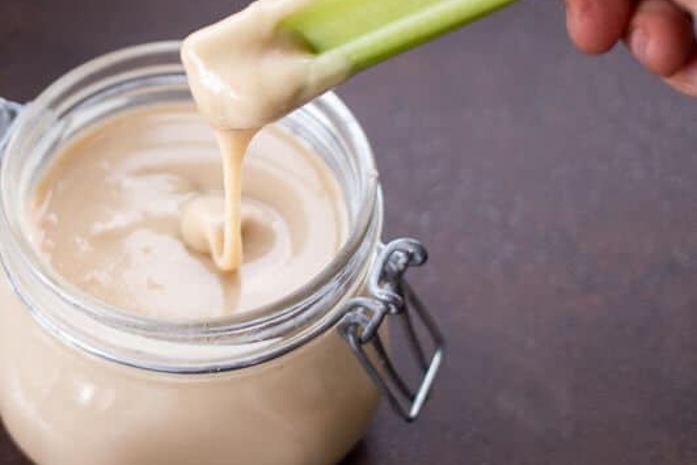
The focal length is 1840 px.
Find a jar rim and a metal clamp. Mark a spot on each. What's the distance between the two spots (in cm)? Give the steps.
Jar rim: at (168, 329), depth ≈ 44.1 cm
Metal clamp: at (375, 317), depth ≈ 45.7 cm
Offset in the image plane ≈ 5.1 cm
Depth offset = 45.7 - 44.1 = 1.6 cm
Distance = √(offset in the image plane² + depth offset²) = √(5.1² + 1.6²) = 5.3 cm
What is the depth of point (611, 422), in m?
0.525
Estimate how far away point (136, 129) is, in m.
0.516
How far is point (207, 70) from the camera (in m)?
0.437
